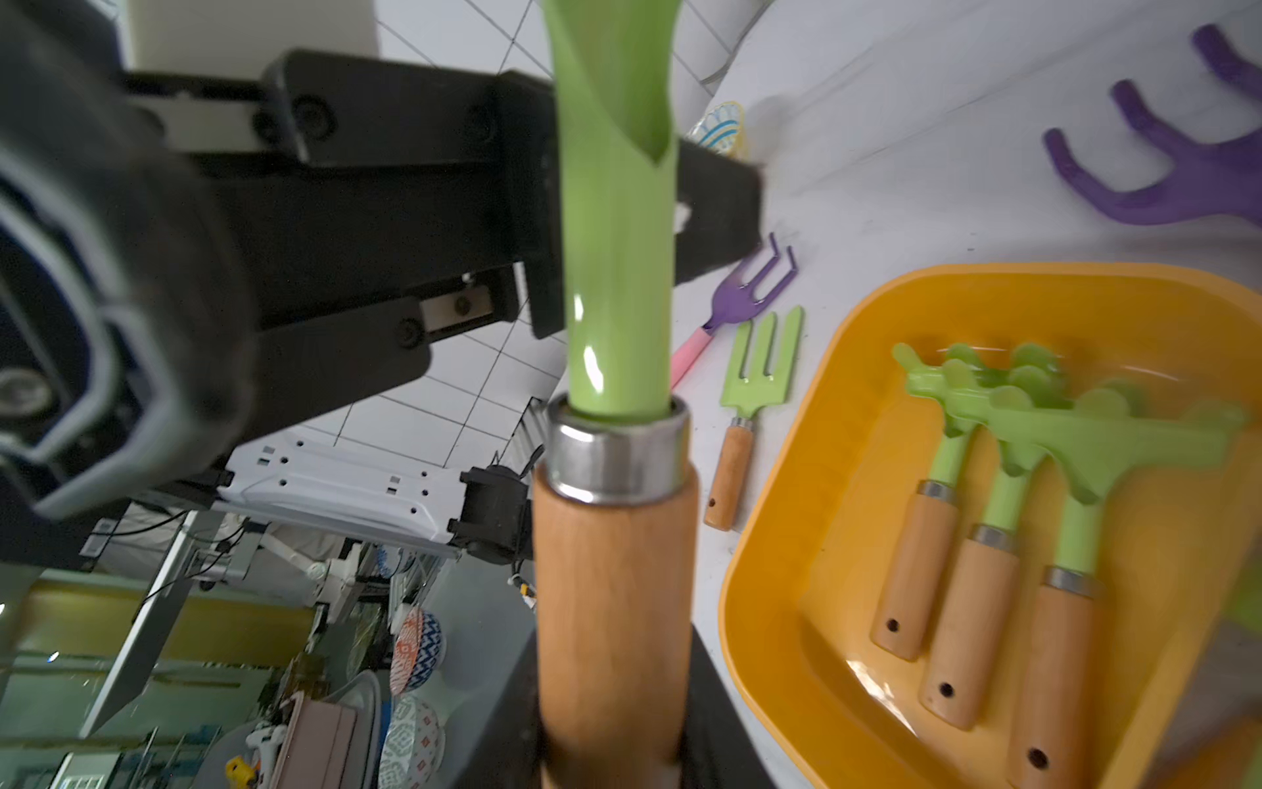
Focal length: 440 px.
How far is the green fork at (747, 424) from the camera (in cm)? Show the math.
Physical size ≈ 19.1 cm
Opposite edges: (724, 530), (773, 313)
Size in the image = √((773 − 724)² + (530 − 313)²) = 222 px
Distance = focal length × physical size ÷ size in the image = 440 × 19.1 ÷ 222 = 37.9 cm
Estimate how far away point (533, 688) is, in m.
0.071
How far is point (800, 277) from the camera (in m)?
0.409
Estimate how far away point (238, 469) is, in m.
0.389
